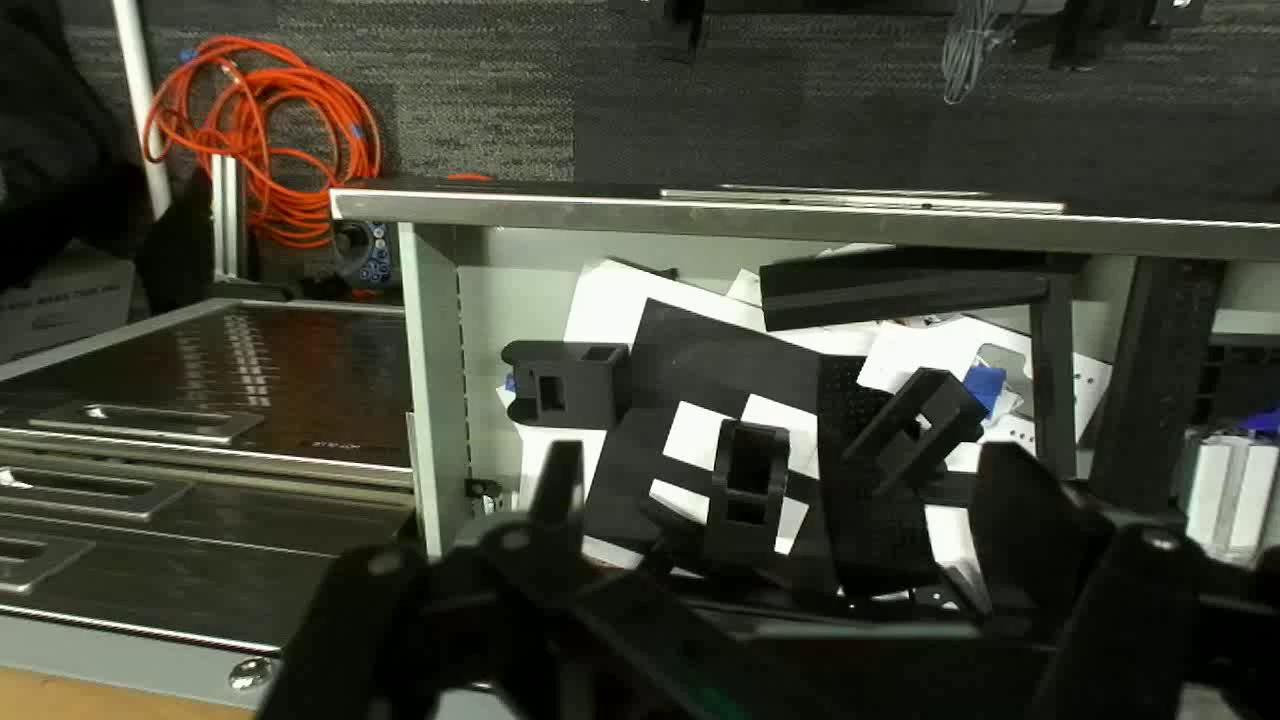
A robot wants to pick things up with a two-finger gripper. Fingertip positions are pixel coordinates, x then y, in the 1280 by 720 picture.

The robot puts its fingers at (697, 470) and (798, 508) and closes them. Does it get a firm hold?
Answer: Yes

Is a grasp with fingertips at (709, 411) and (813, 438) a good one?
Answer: No

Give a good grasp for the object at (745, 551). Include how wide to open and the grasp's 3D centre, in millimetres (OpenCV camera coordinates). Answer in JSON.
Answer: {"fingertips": [[698, 480], [798, 497]], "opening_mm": 66, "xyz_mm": [68, 82, 483]}

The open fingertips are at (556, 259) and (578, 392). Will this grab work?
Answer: No

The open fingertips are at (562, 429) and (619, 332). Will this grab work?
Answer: Yes

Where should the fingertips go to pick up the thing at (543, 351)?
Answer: [[508, 383], [636, 366]]

